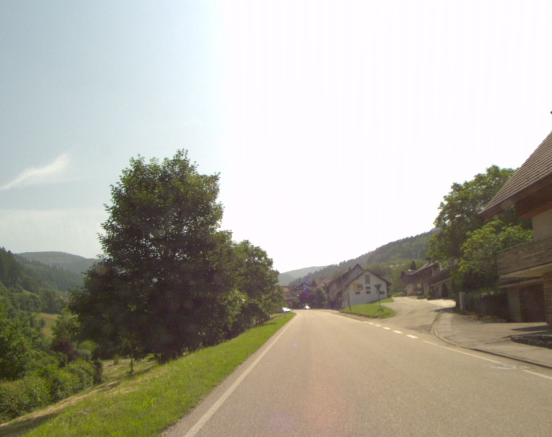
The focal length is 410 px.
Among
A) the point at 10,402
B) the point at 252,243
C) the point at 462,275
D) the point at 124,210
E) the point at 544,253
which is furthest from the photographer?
the point at 252,243

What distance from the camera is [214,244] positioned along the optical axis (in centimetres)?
2041

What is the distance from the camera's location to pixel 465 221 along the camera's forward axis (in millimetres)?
36351

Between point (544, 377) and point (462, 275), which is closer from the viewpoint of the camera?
point (544, 377)

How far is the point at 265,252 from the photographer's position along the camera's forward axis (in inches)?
1468

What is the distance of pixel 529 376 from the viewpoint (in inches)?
322

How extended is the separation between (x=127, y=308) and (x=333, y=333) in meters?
10.9

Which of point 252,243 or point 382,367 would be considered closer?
point 382,367

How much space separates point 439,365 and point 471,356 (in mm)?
2484

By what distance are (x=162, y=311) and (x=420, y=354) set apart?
39.5 feet

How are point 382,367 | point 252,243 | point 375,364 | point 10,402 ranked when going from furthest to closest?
point 252,243
point 10,402
point 375,364
point 382,367

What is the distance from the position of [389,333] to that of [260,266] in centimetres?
1608

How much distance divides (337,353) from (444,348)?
4087 mm

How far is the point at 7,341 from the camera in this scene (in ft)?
93.9

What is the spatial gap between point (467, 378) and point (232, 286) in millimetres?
15038

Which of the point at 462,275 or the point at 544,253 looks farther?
the point at 462,275

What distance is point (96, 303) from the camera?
18747 mm

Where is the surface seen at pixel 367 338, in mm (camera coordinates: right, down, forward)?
(4460, 5737, 18954)

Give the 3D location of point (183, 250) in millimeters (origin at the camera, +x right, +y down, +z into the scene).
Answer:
(-4309, 1602, 19984)

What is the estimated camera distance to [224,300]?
23118 millimetres

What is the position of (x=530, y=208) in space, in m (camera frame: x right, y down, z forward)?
(10.79, -0.39, 17.21)

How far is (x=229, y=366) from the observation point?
36.1 ft

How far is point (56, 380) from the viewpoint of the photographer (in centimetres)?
2982
